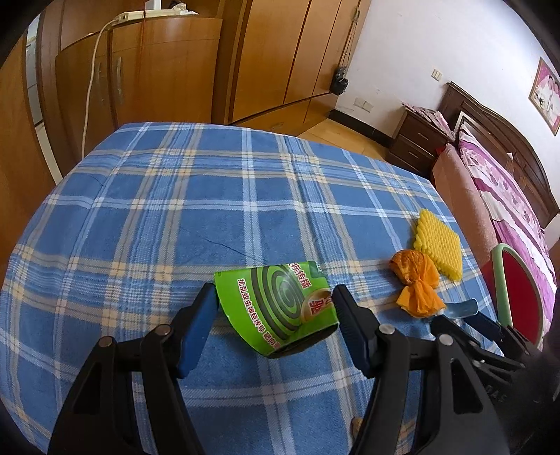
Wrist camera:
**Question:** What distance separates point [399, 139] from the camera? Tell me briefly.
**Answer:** Close to 1443mm.

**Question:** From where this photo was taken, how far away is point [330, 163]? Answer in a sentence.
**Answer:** I'd estimate 270mm.

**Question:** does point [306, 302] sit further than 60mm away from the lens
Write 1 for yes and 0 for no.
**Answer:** 1

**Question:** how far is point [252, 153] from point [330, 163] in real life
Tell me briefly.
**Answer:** Roughly 103mm.

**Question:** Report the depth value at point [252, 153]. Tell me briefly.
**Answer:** About 245mm.

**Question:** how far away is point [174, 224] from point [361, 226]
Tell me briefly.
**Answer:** Best guess: 175mm.

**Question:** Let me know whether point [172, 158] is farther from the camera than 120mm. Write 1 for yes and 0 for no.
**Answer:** 1

